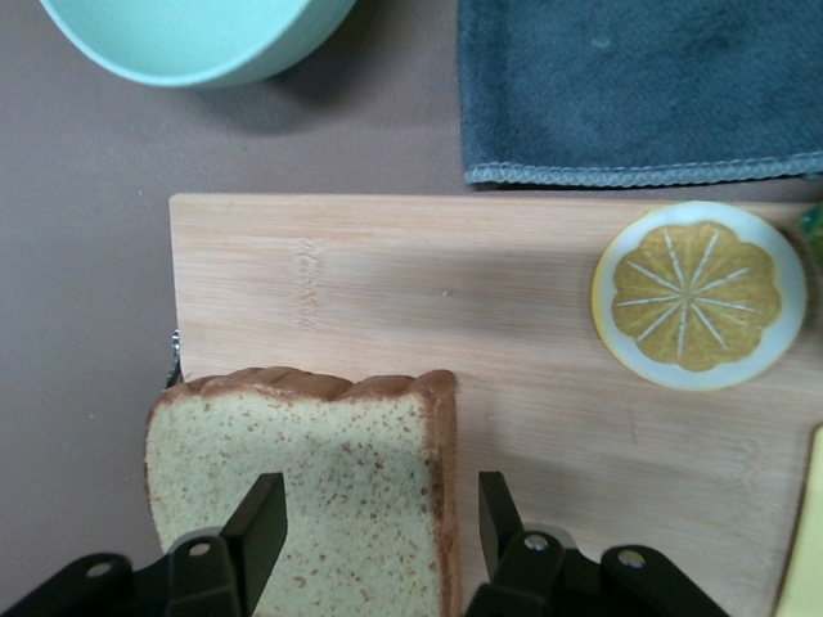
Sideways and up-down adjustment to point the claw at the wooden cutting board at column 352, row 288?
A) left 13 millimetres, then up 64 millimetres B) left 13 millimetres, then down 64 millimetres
A
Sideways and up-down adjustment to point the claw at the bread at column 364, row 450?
Left 8 millimetres, then up 5 millimetres
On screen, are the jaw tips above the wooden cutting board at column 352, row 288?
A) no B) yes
A
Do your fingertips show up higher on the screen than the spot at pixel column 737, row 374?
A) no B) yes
A
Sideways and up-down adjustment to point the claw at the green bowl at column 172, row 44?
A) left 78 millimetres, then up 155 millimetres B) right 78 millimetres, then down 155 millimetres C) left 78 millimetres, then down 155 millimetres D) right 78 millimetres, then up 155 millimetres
A
